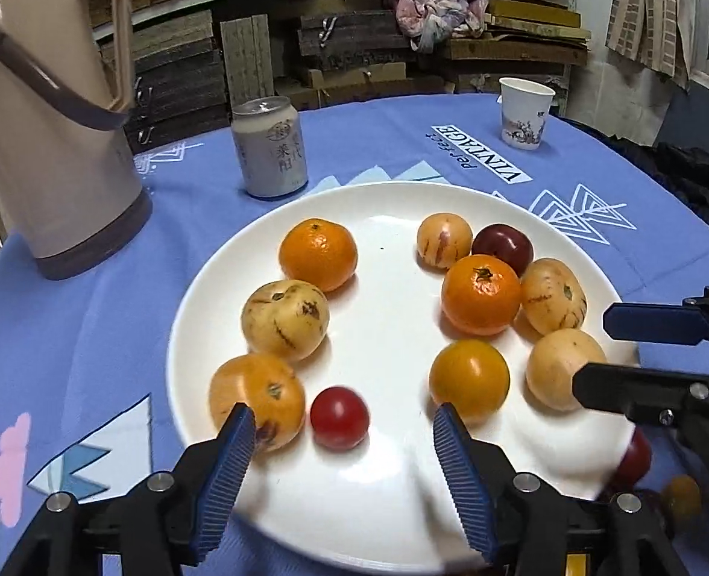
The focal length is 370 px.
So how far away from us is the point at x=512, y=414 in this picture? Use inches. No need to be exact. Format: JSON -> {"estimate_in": 7}
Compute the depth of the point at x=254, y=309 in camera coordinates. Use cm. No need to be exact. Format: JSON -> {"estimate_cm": 18}
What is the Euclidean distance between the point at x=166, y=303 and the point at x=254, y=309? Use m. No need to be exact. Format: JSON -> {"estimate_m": 0.12}
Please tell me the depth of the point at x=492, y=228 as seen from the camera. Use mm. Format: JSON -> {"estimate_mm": 222}
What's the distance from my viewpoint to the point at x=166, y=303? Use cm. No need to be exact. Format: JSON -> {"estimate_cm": 25}
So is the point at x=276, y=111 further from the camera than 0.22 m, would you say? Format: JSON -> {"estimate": true}
